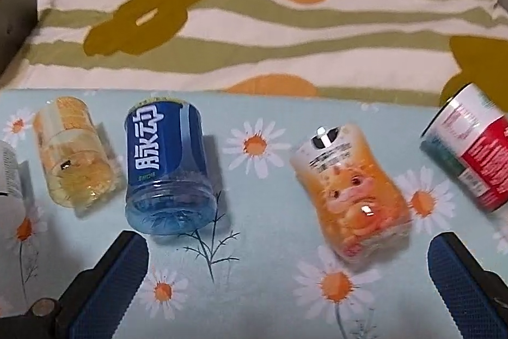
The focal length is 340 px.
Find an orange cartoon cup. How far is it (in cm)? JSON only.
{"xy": [353, 195], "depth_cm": 20.1}
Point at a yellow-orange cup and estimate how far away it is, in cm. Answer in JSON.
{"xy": [78, 151], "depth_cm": 22.2}
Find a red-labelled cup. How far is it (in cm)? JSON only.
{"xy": [485, 151], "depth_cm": 22.0}
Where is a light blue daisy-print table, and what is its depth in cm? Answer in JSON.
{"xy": [263, 320], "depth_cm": 21.4}
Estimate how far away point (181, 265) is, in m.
0.234
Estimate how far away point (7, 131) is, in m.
0.295
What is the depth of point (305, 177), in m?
0.229
